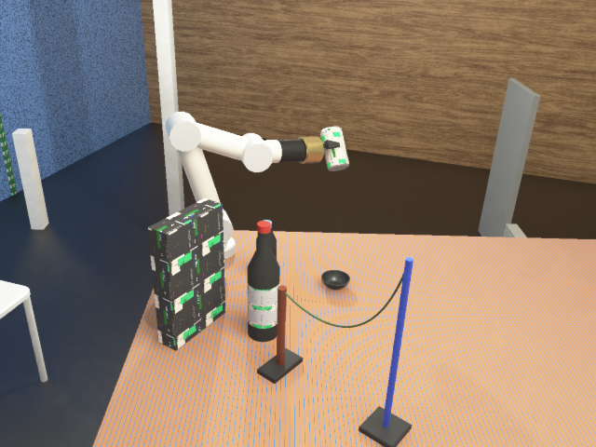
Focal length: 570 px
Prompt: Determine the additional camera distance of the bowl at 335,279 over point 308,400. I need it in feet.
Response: ~1.3 feet

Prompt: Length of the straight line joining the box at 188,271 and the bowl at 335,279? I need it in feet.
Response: ~1.6 feet

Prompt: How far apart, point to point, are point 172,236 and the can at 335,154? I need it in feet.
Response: ~2.1 feet

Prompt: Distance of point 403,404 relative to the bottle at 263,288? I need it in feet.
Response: ~1.3 feet

